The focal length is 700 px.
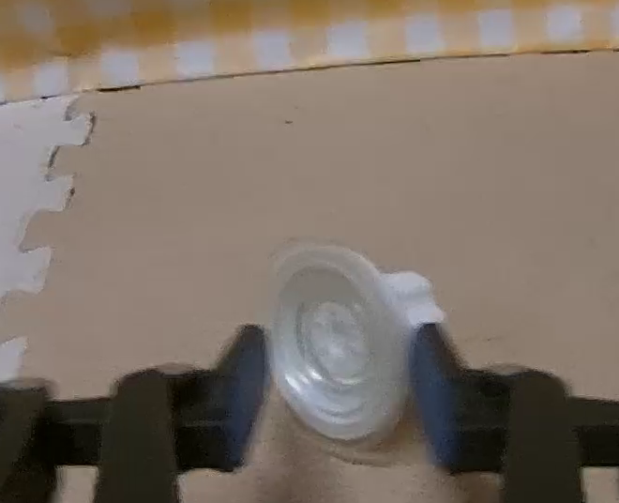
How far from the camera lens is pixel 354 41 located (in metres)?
0.34

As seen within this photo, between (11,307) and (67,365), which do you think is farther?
(11,307)

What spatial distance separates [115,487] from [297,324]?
102 mm

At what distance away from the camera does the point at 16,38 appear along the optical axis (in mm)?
327

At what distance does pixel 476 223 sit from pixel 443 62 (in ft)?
0.42

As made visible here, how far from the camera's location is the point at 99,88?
349 millimetres

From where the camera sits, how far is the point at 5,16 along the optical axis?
31.6 centimetres

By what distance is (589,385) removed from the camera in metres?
0.19

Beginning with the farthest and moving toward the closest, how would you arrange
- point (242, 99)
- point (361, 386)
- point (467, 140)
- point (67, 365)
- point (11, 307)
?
point (242, 99) > point (467, 140) > point (11, 307) > point (67, 365) > point (361, 386)

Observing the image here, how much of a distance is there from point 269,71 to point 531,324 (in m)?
0.20

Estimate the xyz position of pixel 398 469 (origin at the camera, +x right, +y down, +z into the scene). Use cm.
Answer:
(2.3, 5.8, 17.7)

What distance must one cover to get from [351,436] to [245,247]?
9.9 cm

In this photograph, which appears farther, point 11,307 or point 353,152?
point 353,152

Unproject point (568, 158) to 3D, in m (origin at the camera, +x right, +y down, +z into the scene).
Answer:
(0.107, -0.037, 0.273)

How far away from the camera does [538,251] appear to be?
23.6 centimetres

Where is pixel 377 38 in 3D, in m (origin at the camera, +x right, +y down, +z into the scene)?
(0.034, -0.108, 0.344)

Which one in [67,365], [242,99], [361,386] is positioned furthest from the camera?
[242,99]

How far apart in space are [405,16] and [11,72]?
21.1cm

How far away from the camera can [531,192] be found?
0.26m

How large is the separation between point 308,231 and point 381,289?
110mm

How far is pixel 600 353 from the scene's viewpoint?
0.654ft

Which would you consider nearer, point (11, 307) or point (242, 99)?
point (11, 307)

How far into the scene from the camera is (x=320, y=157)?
0.29 metres
